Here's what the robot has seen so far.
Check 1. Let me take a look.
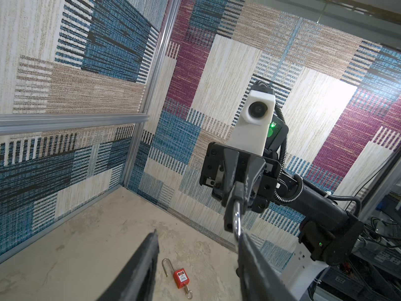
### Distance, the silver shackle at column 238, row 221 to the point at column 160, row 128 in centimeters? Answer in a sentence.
The distance from the silver shackle at column 238, row 221 to the point at column 160, row 128 is 76.4 cm.

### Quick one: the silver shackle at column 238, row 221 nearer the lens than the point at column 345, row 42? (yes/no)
Yes

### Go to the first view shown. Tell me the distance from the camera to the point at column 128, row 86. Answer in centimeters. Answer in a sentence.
The camera is separated from the point at column 128, row 86 by 66.8 cm.

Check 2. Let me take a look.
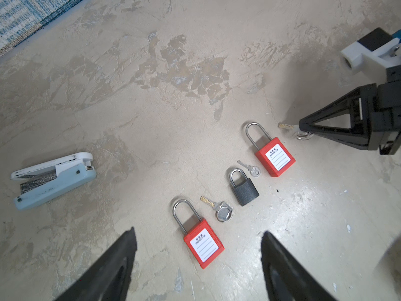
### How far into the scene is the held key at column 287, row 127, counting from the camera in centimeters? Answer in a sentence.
The distance between the camera and the held key at column 287, row 127 comes out to 29.0 cm.

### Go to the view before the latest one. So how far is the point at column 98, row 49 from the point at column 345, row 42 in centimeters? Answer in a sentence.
From the point at column 98, row 49 to the point at column 345, row 42 it is 82.0 cm.

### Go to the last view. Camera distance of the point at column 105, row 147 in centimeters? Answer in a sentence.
Looking through the camera, the point at column 105, row 147 is about 27.0 cm away.

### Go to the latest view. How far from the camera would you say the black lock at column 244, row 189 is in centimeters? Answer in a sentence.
The range from the camera to the black lock at column 244, row 189 is 25.6 cm.

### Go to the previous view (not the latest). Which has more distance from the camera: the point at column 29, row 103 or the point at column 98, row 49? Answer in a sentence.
Of the two, the point at column 98, row 49 and the point at column 29, row 103, the farther is the point at column 98, row 49.

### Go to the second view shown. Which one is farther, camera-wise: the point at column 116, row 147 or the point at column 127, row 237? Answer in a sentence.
Of the point at column 116, row 147 and the point at column 127, row 237, the one sitting further away is the point at column 116, row 147.

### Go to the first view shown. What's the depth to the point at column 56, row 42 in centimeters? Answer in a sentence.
The distance between the camera and the point at column 56, row 42 comes out to 37.9 cm.

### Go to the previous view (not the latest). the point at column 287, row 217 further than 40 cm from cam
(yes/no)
Yes

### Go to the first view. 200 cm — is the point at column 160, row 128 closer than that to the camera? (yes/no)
Yes

